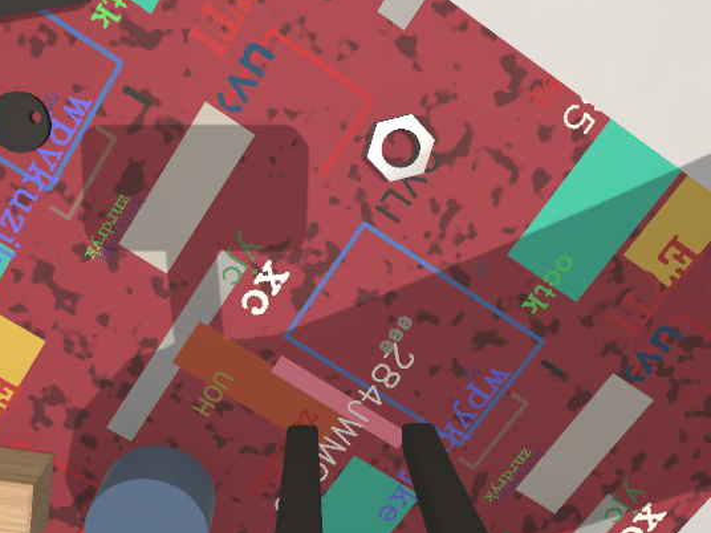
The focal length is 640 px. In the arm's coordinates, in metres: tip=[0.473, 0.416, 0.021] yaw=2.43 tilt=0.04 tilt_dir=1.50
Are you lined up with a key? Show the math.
Key: at (5, 126)
Where the gripper would land: (328, 295)
Error right in the picture ≈ -0.106 m
Error up in the picture ≈ 0.063 m
Picture right, in the arm's axes = (cos(yaw), sin(yaw)) = (cos(2.43), sin(2.43)) = (-0.757, 0.653)
Picture up, in the arm's axes = (-sin(yaw), cos(yaw)) = (-0.653, -0.757)
Move = error right × picture right + error up × picture up = -0.106 × (-0.757, 0.653) + 0.063 × (-0.653, -0.757) = (0.039, -0.117) m
Target = tip + move = (0.473, 0.416) + (0.039, -0.117) = (0.512, 0.299) m
Distance to move = √(0.039² + (-0.117)²) = 0.123 m
Lined up (within 0.02 m)? 0.123 ≥ 0.02, so no
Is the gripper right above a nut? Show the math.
Nut: at (414, 159)
Where the gripper would land: (328, 295)
Error right in the picture ≈ 0.028 m
Error up in the picture ≈ 0.048 m
Picture right, in the arm's axes = (cos(yaw), sin(yaw)) = (cos(2.43), sin(2.43)) = (-0.757, 0.653)
Picture up, in the arm's axes = (-sin(yaw), cos(yaw)) = (-0.653, -0.757)
Move = error right × picture right + error up × picture up = 0.028 × (-0.757, 0.653) + 0.048 × (-0.653, -0.757) = (-0.053, -0.018) m
Target = tip + move = (0.473, 0.416) + (-0.053, -0.018) = (0.420, 0.398) m
Distance to move = √((-0.053)² + (-0.018)²) = 0.056 m
Lined up (within 0.02 m)? 0.056 ≥ 0.02, so no
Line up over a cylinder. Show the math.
Cylinder: at (151, 516)
Where the gripper would land: (328, 295)
Error right in the picture ≈ -0.065 m
Error up in the picture ≈ -0.072 m
Picture right, in the arm's axes = (cos(yaw), sin(yaw)) = (cos(2.43), sin(2.43)) = (-0.757, 0.653)
Picture up, in the arm's axes = (-sin(yaw), cos(yaw)) = (-0.653, -0.757)
Move = error right × picture right + error up × picture up = -0.065 × (-0.757, 0.653) + (-0.072) × (-0.653, -0.757) = (0.096, 0.012) m
Target = tip + move = (0.473, 0.416) + (0.096, 0.012) = (0.569, 0.428) m
Distance to move = √(0.096² + 0.012²) = 0.097 m
Lined up to begin with (within 0.02 m)? 0.097 ≥ 0.02, so no
